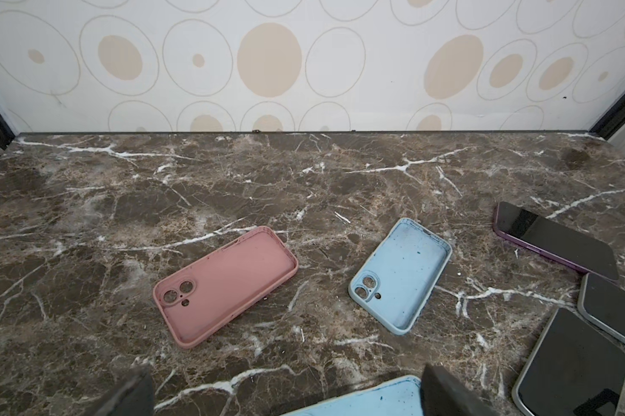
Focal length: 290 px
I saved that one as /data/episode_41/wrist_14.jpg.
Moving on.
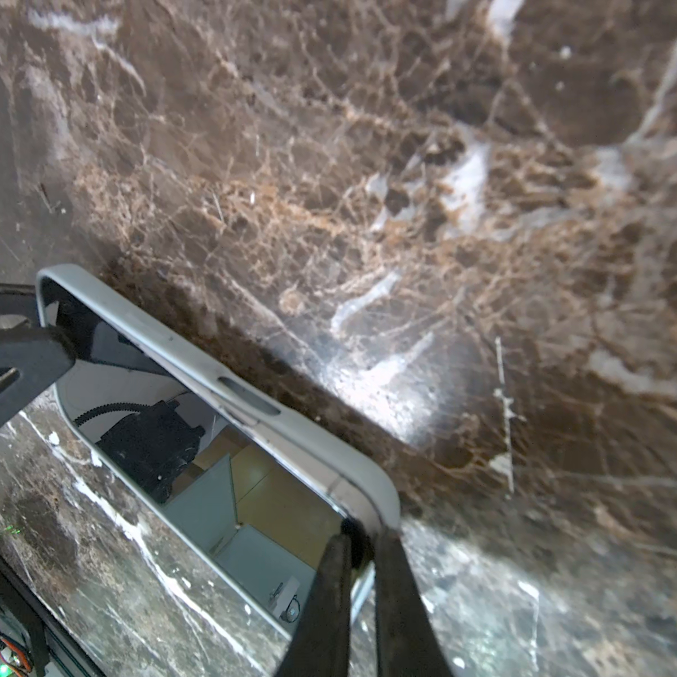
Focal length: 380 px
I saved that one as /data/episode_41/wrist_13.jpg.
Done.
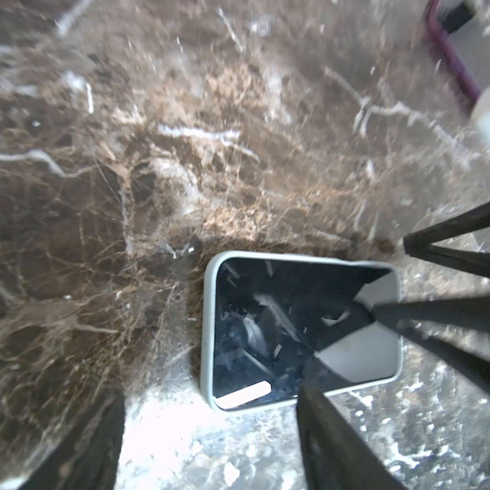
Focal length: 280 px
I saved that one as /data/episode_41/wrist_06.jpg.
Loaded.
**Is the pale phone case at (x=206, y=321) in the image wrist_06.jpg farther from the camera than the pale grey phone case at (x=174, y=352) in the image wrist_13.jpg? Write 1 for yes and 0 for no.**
1

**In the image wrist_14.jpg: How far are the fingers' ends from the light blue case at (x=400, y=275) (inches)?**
11.1 inches

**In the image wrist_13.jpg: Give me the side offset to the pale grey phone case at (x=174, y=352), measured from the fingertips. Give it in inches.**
left: 2.2 inches

